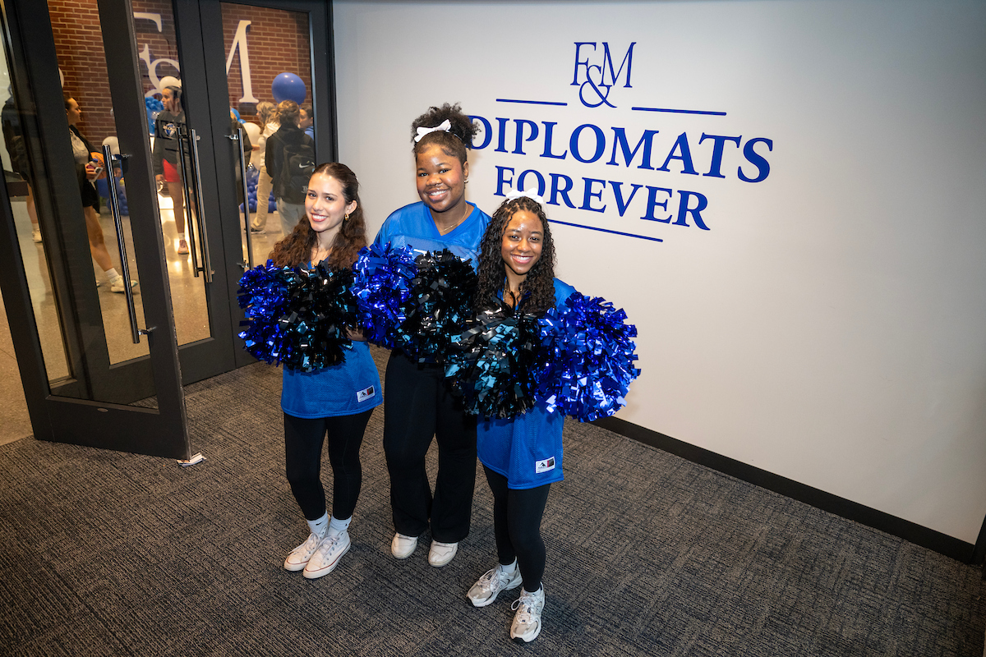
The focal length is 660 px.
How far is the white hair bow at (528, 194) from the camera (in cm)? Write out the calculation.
Edges: (506, 197), (545, 201)
True size: about 12.1 cm
Size in pixels = sqrt((545 - 506)^2 + (201 - 197)^2) = 39 px
Distance from the camera = focal length * true size / size in pixels = 660 * 12.1 / 39 = 204.8 cm
